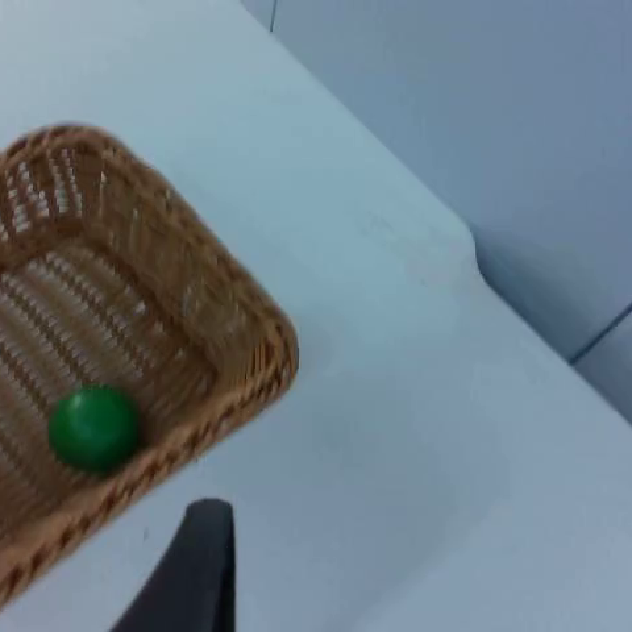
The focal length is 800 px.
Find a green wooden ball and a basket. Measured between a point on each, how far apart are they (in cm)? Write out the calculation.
Green wooden ball: at (94, 428), depth ≈ 51.1 cm
Basket: at (55, 270), depth ≈ 61.3 cm
Difference across the image ≈ 11.9 cm
Depth difference = 61.3 − 51.1 = 10.2 cm
Total distance = √(difference across the image² + depth difference²) = √(11.9² + 10.2²) = 15.7 cm
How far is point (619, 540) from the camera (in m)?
0.557
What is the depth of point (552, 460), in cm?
58.0
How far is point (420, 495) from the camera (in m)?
0.559
